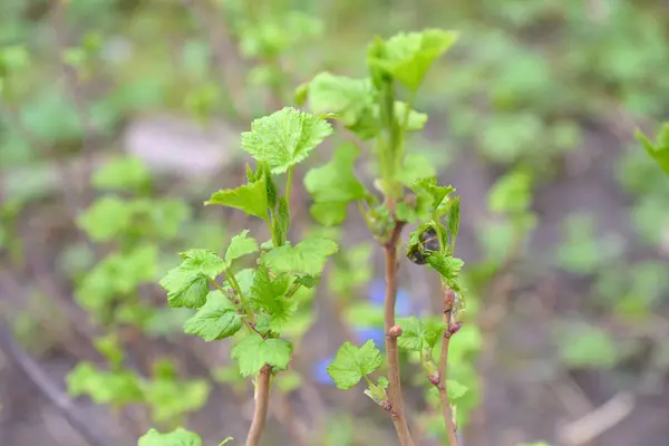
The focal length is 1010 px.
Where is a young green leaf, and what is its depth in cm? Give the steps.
Pixel: (284, 137)
Endpoints: (243, 148), (330, 125)
Apparent span = sqrt((330 - 243)^2 + (148 - 125)^2) = 90 px
Real span: about 3.4 cm
Distance from the camera = focal length * real span / apparent span = 1010 * 3.4 / 90 = 38.2 cm
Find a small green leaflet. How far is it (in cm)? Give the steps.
Pixel: (411, 55)
Endpoints: (372, 68), (457, 36)
Apparent span = sqrt((457 - 372)^2 + (68 - 36)^2) = 91 px
Real span: about 3.3 cm
Distance from the camera = focal length * real span / apparent span = 1010 * 3.3 / 91 = 36.6 cm
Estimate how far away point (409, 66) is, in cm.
36.2
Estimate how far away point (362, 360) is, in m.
0.410
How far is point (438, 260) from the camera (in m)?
0.383
